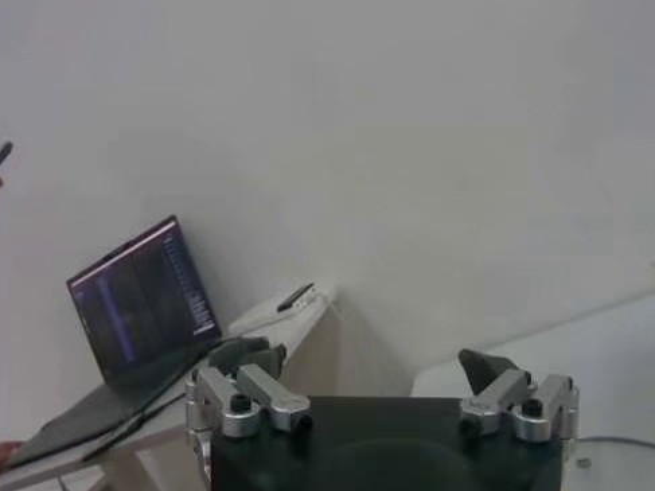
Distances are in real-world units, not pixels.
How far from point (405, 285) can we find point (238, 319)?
33.5 cm

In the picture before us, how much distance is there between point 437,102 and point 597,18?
0.761ft

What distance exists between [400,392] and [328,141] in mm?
467

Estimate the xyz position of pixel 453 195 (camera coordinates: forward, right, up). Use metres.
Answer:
(0.694, 0.201, 0.079)

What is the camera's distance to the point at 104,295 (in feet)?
3.359

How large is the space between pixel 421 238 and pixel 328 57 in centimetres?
33.1

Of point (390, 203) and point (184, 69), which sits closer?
point (390, 203)

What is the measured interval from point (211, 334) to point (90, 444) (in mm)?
300

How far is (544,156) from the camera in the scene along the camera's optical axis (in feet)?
2.068

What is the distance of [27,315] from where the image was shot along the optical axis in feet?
3.879

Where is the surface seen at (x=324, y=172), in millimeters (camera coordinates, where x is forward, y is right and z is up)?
(773, -3, 125)

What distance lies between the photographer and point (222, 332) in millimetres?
929

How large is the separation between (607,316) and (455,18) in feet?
1.605

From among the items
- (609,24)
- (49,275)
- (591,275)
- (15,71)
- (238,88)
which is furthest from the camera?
(49,275)

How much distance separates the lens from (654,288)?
610 millimetres

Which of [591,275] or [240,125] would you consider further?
[240,125]

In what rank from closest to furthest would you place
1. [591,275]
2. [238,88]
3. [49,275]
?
[591,275]
[238,88]
[49,275]

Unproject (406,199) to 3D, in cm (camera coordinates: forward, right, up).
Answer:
(72.6, 13.2, 7.5)

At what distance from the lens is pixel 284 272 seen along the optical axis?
85.1 centimetres

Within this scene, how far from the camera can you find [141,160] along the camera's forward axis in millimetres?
924

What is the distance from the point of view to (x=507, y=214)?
2.191 ft

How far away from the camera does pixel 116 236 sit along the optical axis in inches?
39.37
